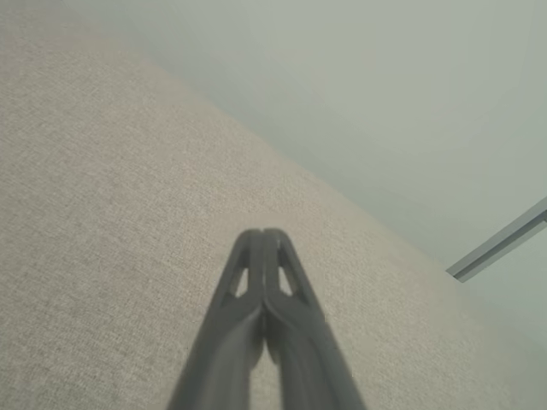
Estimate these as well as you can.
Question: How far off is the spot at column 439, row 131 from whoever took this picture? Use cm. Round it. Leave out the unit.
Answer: 78

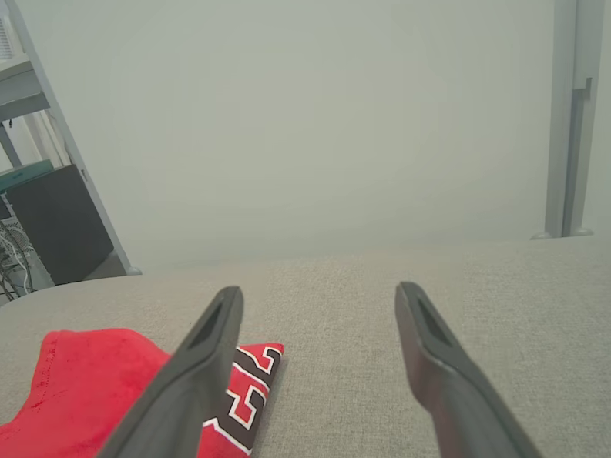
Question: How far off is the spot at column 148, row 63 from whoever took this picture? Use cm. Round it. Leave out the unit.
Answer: 77

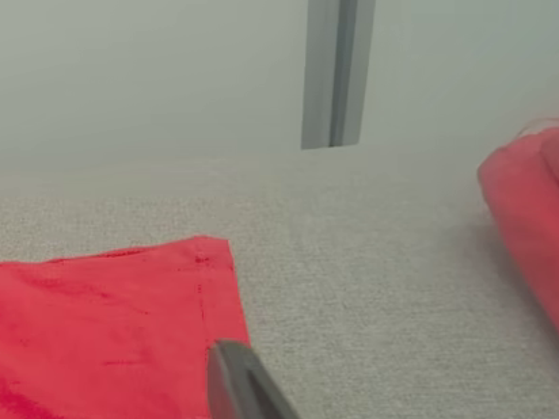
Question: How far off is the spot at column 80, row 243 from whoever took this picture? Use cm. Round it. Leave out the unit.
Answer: 36

